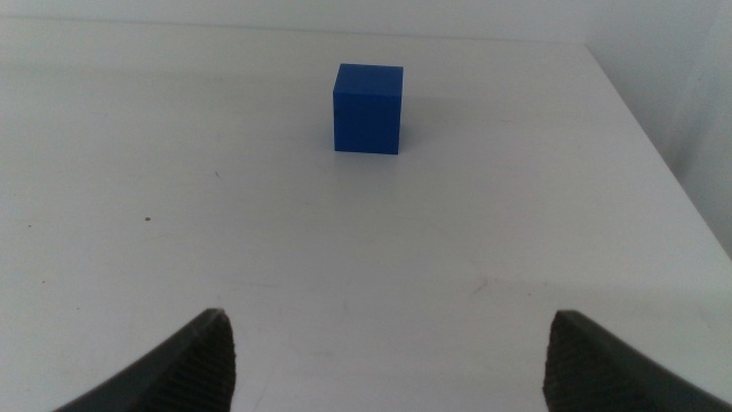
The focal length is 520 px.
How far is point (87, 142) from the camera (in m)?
0.416
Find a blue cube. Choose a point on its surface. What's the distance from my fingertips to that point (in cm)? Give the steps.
Where the fingertips would meet: pixel (395, 342), depth ≈ 11.9 cm
Blue cube: pixel (368, 108), depth ≈ 38.6 cm
Ahead = object depth - fingertip depth = 38.6 - 11.9 = 26.7 cm
Right of the fingertips ≈ -0.5 cm
Down from the fingertips ≈ -10.4 cm
Total distance = sqrt(ahead^2 + right^2 + down^2) = sqrt(26.7^2 + (-0.5)^2 + (-10.4)^2) = 28.7 cm
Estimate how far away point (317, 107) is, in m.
0.481
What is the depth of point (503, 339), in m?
0.280
